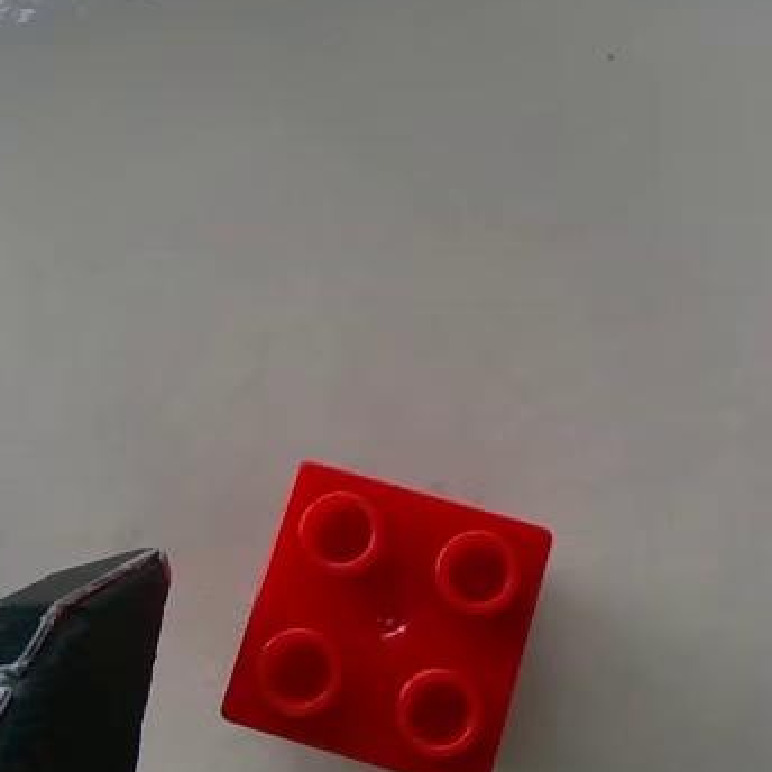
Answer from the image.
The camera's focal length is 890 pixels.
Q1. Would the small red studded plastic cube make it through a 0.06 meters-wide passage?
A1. Yes

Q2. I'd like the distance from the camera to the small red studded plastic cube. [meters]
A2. The camera is 0.10 meters from the small red studded plastic cube.

